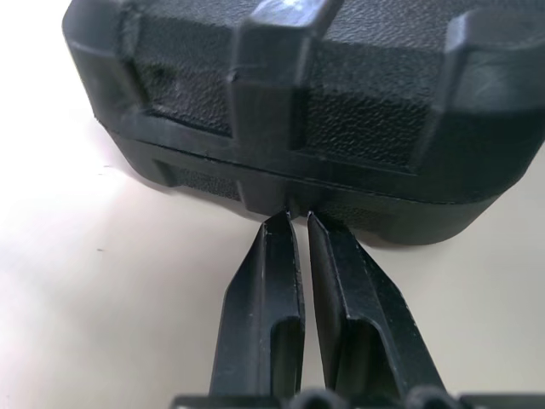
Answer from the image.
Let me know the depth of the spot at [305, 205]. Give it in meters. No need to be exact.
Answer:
approximately 0.10 m
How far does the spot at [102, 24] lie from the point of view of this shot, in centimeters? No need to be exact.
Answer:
approximately 7 cm
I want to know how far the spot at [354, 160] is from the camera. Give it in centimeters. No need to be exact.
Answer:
approximately 7 cm
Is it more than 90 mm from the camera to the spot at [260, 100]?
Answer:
nope
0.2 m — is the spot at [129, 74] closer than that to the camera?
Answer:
yep
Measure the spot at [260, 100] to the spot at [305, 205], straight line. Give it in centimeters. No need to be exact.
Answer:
approximately 4 cm
